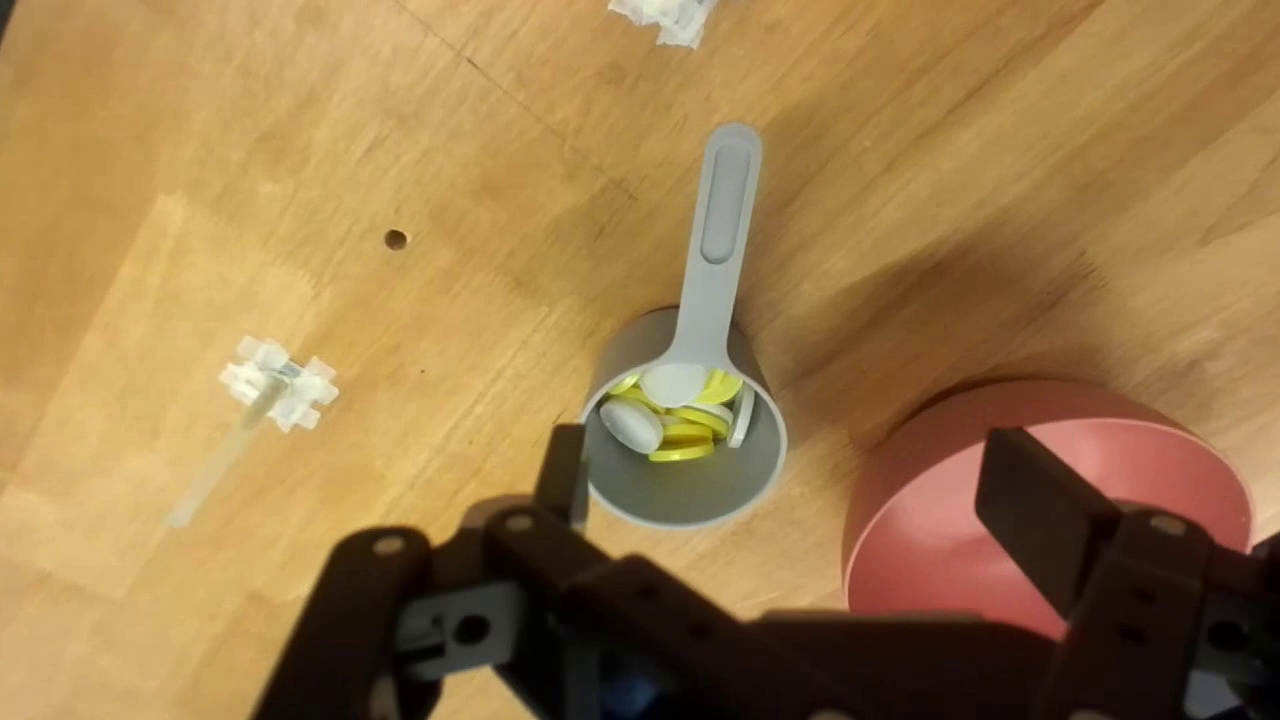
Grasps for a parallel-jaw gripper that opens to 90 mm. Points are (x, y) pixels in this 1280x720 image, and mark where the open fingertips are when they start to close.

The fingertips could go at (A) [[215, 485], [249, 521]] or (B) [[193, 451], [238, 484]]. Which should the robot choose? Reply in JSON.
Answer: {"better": "B", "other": "finger_hits_object"}

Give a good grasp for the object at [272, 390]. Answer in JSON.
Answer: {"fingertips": [[176, 452], [236, 496]]}

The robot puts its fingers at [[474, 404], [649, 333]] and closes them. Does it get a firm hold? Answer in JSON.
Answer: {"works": false, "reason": "finger_hits_object"}

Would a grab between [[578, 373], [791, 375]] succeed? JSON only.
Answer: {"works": true}

